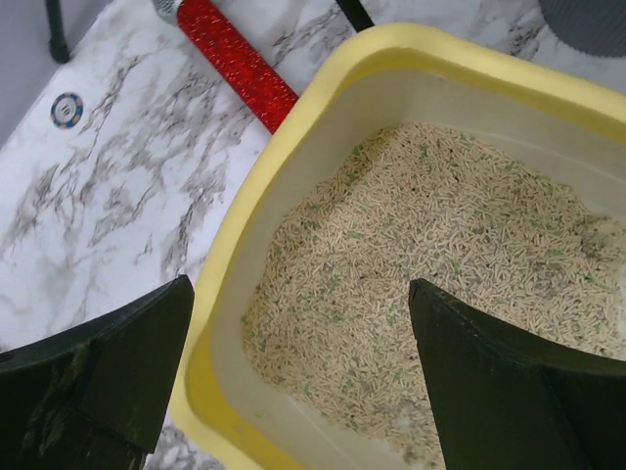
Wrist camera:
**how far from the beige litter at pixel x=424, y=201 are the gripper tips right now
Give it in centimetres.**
Roughly 16.9 cm.

